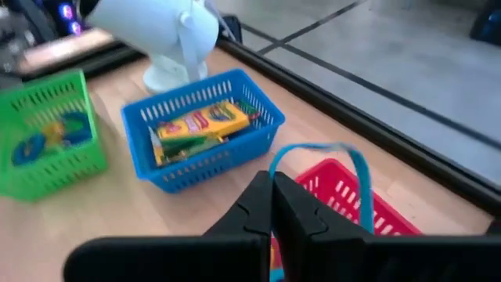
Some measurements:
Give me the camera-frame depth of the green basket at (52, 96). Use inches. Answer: 13.4
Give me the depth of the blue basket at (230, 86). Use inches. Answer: 13.1
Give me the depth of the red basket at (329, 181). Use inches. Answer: 9.1
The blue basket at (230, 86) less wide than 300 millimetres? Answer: yes
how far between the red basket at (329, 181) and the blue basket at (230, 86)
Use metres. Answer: 0.177
